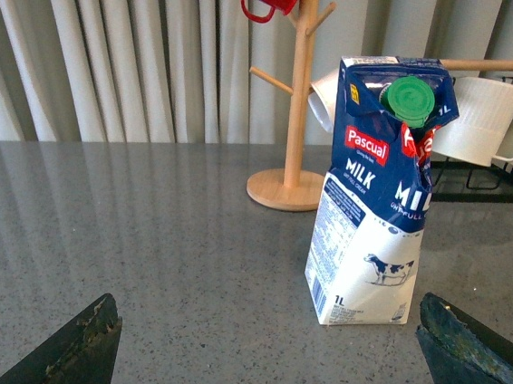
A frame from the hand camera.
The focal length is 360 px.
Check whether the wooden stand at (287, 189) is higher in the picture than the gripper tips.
yes

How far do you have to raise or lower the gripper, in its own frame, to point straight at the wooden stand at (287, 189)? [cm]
14 centimetres down

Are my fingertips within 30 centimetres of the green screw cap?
yes

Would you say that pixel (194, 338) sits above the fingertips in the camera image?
no

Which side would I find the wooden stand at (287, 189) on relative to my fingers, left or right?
right

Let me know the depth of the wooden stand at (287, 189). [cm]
51 centimetres

